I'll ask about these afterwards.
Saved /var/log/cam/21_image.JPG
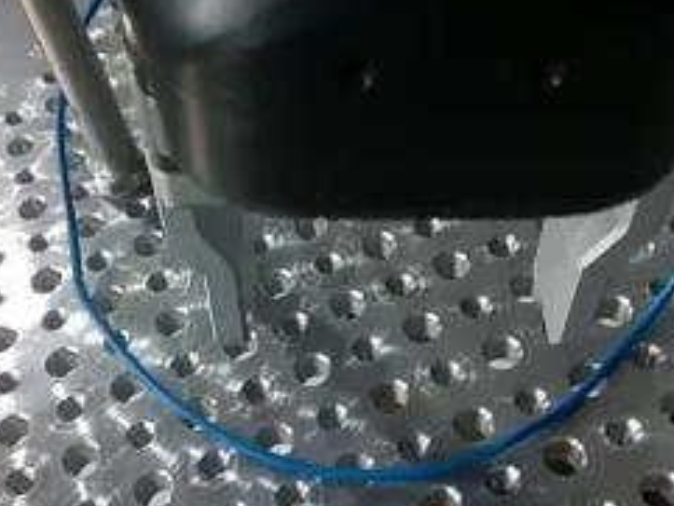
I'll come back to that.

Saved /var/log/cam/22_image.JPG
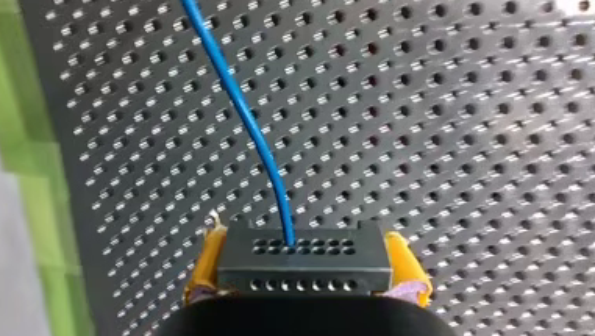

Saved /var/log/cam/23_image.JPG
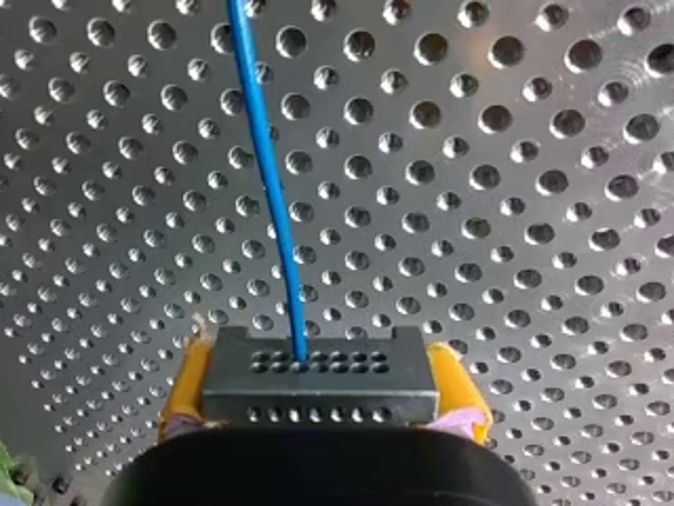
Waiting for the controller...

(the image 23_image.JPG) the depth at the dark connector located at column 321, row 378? 0.109 m, roughly.
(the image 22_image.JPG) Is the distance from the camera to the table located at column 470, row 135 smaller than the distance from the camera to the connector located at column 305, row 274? no
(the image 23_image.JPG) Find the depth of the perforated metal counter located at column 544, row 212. 0.209 m from the camera.
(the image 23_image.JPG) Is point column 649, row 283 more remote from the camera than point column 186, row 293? no
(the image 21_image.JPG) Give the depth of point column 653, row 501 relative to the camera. It's 0.175 m away.
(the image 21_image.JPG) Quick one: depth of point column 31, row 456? About 0.197 m from the camera.
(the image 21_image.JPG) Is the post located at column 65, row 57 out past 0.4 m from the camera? no
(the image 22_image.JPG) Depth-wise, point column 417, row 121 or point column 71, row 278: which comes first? That would be point column 417, row 121.
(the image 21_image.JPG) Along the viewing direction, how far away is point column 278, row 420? About 0.194 m.
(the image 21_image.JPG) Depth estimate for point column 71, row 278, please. Approximately 0.229 m.
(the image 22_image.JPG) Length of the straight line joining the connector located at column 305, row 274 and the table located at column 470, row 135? It's about 0.233 m.
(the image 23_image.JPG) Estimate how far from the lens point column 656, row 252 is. Depth: 0.211 m.
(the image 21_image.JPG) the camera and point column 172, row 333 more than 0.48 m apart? no
